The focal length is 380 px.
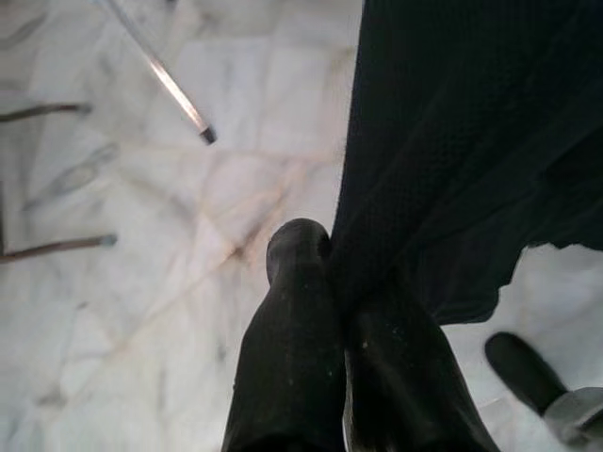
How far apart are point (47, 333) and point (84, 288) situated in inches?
6.28

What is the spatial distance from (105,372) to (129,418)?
12.1 centimetres

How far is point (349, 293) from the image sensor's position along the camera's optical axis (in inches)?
2.64

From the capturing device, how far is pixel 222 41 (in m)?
0.899

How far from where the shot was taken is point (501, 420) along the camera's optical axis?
0.575 metres

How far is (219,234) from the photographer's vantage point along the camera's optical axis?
2.674ft

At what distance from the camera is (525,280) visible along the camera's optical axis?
594 millimetres

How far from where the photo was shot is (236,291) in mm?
778

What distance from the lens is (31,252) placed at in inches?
32.33

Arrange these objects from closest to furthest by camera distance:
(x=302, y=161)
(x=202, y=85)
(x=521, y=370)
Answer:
1. (x=521, y=370)
2. (x=302, y=161)
3. (x=202, y=85)

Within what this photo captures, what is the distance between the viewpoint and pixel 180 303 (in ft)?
2.690

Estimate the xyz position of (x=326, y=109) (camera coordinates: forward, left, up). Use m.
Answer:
(0.786, -0.047, 0.252)

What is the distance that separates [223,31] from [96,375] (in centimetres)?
87.0

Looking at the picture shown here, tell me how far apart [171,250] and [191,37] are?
54.0 cm

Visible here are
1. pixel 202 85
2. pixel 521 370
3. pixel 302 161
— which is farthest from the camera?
pixel 202 85

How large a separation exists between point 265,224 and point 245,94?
0.312 m

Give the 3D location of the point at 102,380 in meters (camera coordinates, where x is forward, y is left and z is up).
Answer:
(0.860, 0.466, -0.348)

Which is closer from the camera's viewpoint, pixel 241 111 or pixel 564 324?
pixel 564 324

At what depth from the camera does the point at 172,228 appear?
2.809ft

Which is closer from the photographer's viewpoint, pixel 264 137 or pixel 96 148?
pixel 264 137

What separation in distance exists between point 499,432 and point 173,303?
0.655 metres

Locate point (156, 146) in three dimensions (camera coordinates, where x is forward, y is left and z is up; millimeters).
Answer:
(908, 357, 203)
